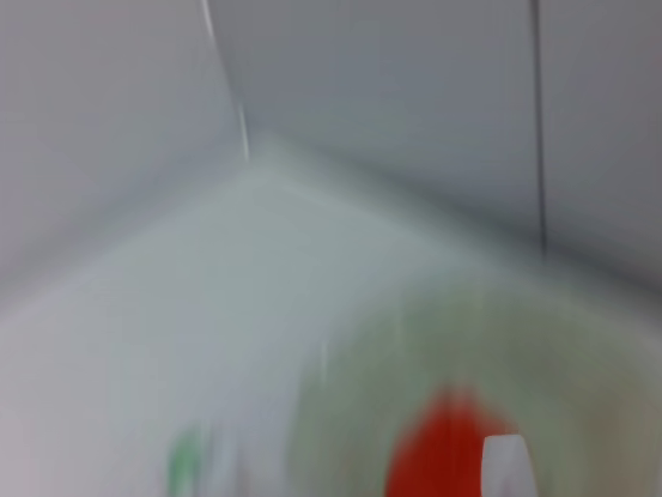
Operator: What depth does the camera see the surface at (x=251, y=358) at?
Robot: 57.9 cm
Operator: depth from camera for the surface at (x=551, y=43)
Robot: 49.1 cm
Operator: The surface at (x=256, y=256) — depth?
Robot: 69.1 cm
Operator: Is the surface at (x=280, y=488) nearer the camera than the surface at (x=0, y=276) is?
Robot: yes
Operator: Estimate the depth separation of the surface at (x=188, y=187) relative to the surface at (x=161, y=355).
Robot: 22.7 cm
